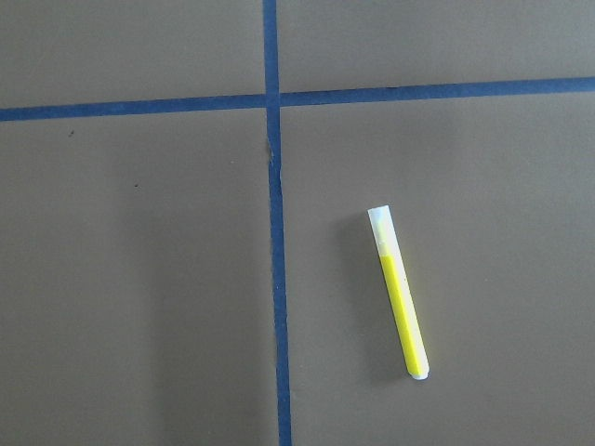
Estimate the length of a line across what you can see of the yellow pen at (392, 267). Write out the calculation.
Real size ≈ 13.5 cm
Edge pixels: (377, 207), (421, 379)
Apparent size = √((421 − 377)² + (379 − 207)²) = 178 px
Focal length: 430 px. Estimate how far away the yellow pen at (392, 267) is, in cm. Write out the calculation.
Depth = focal length × real size / apparent size = 430 × 13.5 / 178 = 32.6 cm
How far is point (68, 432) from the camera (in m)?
0.35
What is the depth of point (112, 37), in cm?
32.8
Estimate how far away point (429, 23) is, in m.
0.31
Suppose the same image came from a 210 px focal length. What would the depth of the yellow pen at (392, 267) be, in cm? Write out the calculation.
Depth = focal length × real size / apparent size = 210 × 13.5 / 178 = 15.9 cm
